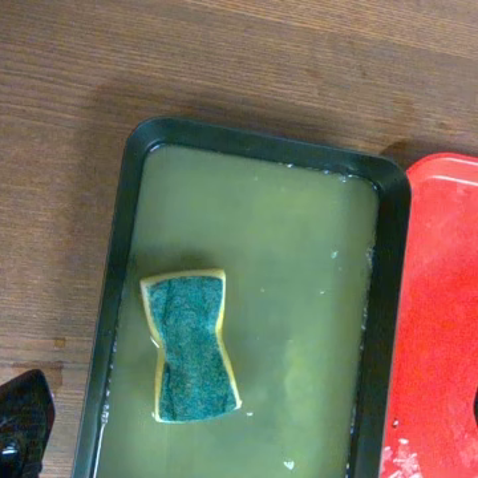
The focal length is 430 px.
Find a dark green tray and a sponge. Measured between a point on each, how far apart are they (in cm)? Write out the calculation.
Dark green tray: pixel (161, 132), depth ≈ 28.2 cm
Sponge: pixel (195, 391), depth ≈ 26.8 cm
Difference across the image ≈ 16.6 cm
Depth difference = 28.2 − 26.8 = 1.4 cm
Distance = √(difference across the image² + depth difference²) = √(16.6² + 1.4²) = 16.7 cm
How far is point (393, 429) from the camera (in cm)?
31.9
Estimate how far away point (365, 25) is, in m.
0.340
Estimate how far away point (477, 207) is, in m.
0.342
